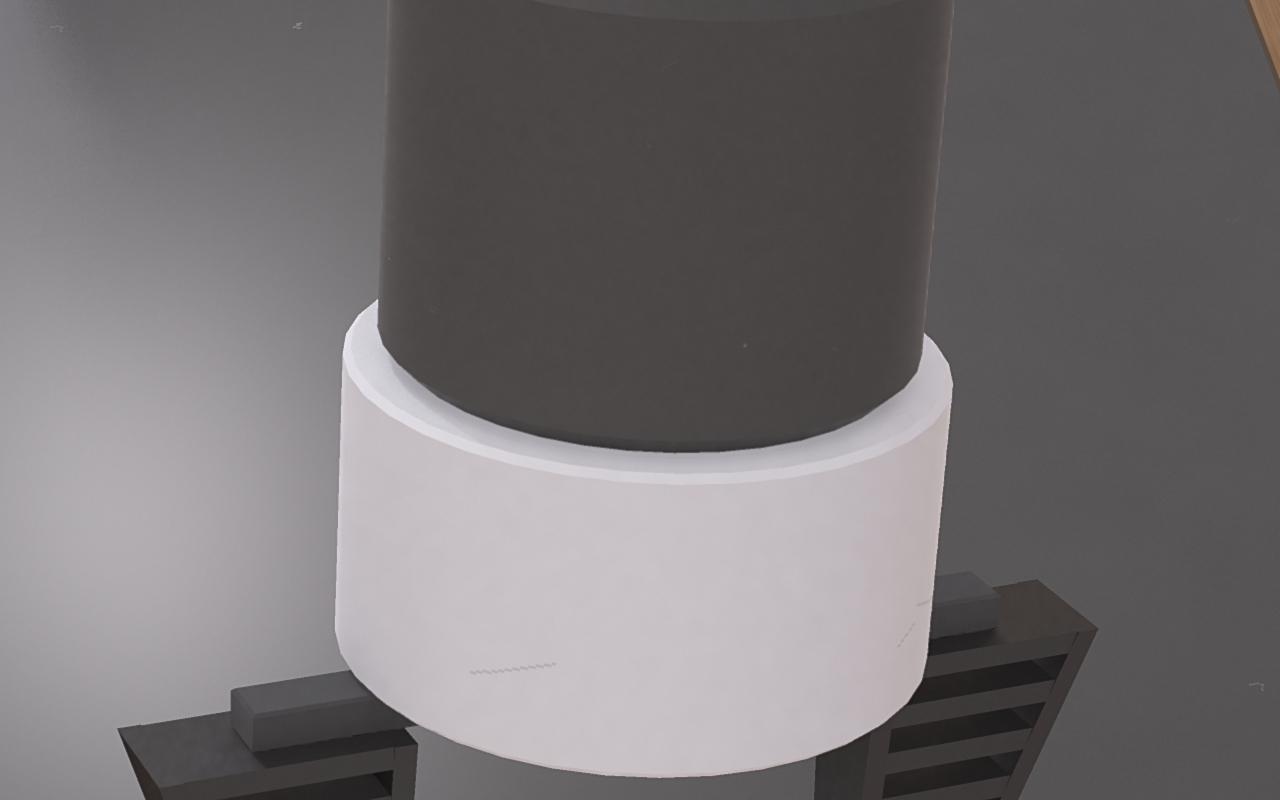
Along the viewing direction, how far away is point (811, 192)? 48.2 centimeters
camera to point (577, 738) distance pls 50.2 centimeters
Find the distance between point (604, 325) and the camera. 48.4 centimeters
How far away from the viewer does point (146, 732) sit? 52.1 centimeters
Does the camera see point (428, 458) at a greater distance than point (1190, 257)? nope
